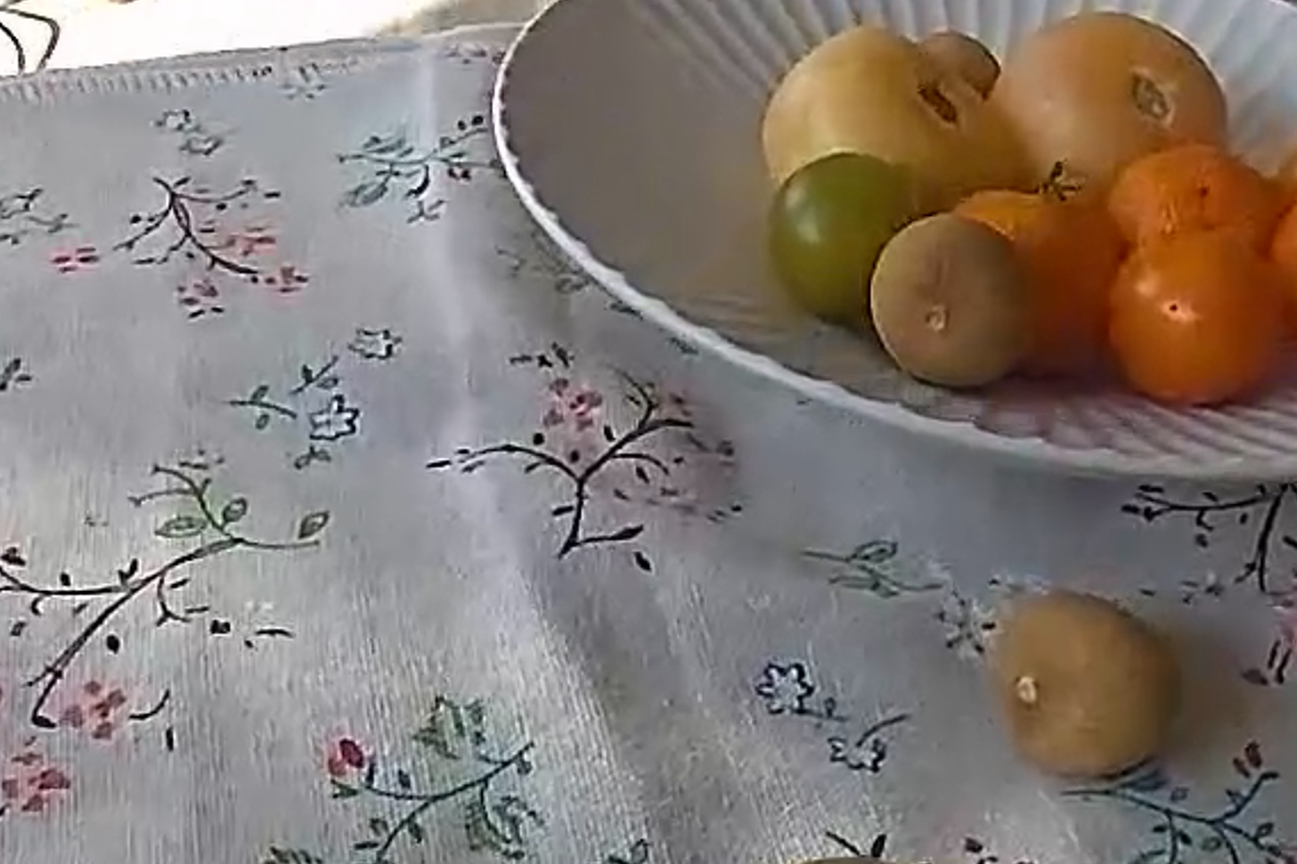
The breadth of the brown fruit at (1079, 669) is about 2.7 cm.
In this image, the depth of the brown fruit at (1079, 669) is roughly 23.7 cm.
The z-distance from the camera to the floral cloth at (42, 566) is 24.5 cm.
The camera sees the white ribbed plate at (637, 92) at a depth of 32.7 cm.
